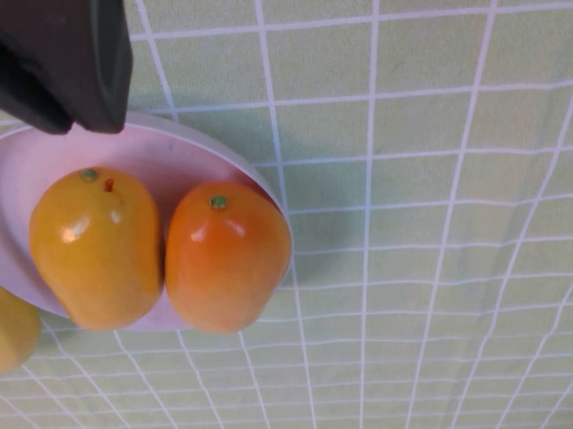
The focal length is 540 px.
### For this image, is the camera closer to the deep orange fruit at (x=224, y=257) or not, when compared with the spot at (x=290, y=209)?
Yes.

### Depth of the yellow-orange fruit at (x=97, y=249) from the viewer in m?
0.25

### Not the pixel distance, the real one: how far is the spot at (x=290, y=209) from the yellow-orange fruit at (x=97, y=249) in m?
0.11

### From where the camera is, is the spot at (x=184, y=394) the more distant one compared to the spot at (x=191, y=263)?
Yes.

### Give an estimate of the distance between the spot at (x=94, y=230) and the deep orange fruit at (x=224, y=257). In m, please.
0.06

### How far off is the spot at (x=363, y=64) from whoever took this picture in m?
0.25

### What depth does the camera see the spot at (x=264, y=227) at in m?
0.26

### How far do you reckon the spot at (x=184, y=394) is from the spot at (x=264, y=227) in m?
0.30

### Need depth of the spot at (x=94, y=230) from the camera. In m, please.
0.25

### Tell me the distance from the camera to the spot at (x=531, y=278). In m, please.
0.38

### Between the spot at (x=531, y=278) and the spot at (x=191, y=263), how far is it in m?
0.25

